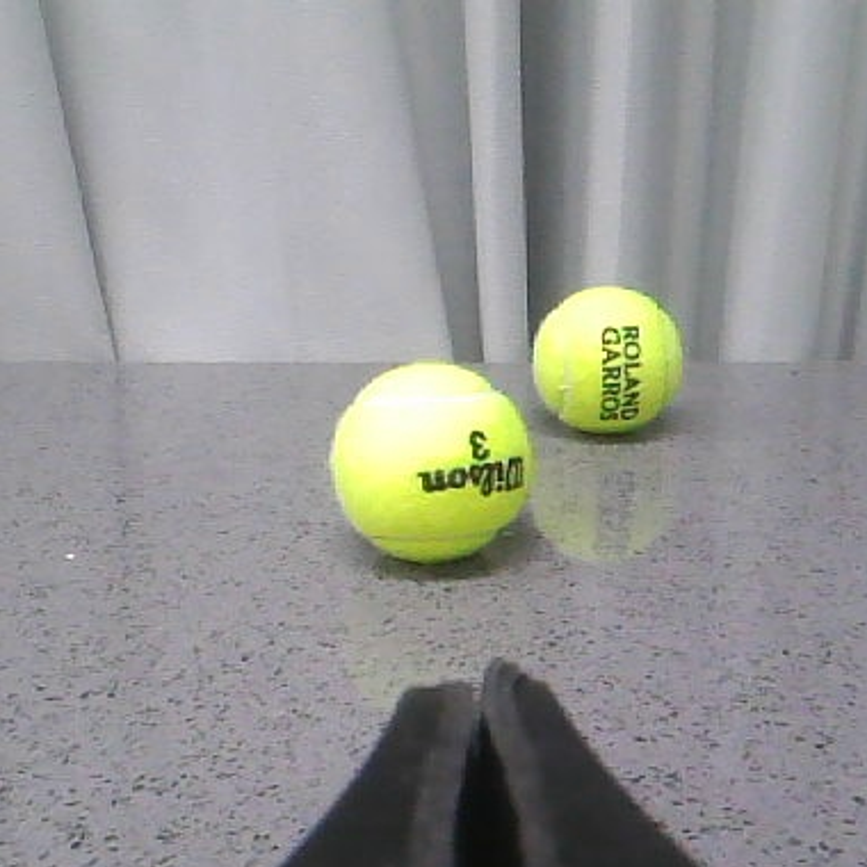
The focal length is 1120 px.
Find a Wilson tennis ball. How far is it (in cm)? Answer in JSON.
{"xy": [430, 450], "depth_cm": 35.4}
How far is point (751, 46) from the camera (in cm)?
59.7
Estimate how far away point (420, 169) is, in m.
0.619
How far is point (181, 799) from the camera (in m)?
0.268
